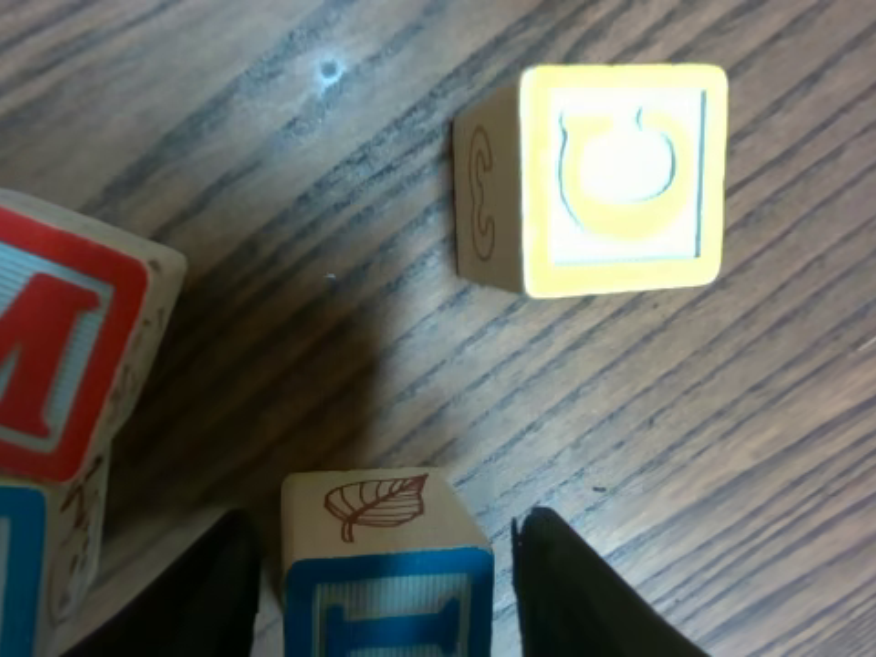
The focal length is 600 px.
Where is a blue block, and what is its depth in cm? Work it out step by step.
Position in the image: (398, 601)
Endpoints: (285, 602), (491, 602)
Apparent size = 491 - 285 = 206 px
Actual size ≈ 2.9 cm
Distance = focal length · actual size / apparent size = 600 · 2.9 / 206 = 8.4 cm
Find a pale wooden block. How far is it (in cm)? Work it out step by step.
Position in the image: (385, 546)
Endpoints: (284, 564), (492, 561)
Apparent size = √((492 - 284)² + (564 - 561)²) = 208 px
Actual size ≈ 2.9 cm
Distance = focal length · actual size / apparent size = 600 · 2.9 / 208 = 8.4 cm
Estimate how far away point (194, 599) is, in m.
0.066
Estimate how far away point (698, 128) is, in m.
0.080
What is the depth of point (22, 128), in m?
0.095
